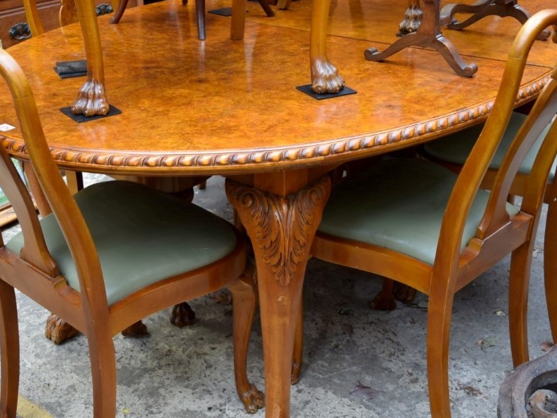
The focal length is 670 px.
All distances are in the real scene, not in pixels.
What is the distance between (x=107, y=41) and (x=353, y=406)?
1.32 metres

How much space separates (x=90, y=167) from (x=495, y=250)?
1.00 m

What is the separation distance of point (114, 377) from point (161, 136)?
0.54 metres

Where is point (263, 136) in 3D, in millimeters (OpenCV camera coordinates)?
(-32, -147, 1363)

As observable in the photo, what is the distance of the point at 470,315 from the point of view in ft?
7.66

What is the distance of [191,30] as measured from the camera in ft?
7.25

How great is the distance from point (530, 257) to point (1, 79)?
1.48 meters

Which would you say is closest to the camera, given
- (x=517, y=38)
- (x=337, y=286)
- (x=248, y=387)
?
(x=517, y=38)

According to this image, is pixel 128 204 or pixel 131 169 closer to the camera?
pixel 131 169

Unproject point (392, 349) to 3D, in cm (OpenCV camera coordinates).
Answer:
(35, 43, 215)

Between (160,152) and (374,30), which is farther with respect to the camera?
(374,30)

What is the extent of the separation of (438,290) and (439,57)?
2.28 ft

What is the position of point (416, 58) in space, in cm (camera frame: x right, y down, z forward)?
(38, -42, 189)

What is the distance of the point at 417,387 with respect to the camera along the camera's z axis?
200 centimetres

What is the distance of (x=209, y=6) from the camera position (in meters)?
2.54

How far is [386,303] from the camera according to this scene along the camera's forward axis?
2.33 metres

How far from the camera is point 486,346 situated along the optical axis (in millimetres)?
2183

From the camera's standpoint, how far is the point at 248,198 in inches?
58.9

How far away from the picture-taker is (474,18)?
2106 mm

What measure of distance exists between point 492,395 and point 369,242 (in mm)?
665

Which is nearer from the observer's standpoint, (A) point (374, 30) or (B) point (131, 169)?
(B) point (131, 169)

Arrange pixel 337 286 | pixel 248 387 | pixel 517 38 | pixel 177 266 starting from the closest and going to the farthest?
pixel 517 38, pixel 177 266, pixel 248 387, pixel 337 286

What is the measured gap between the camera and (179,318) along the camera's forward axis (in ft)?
7.32
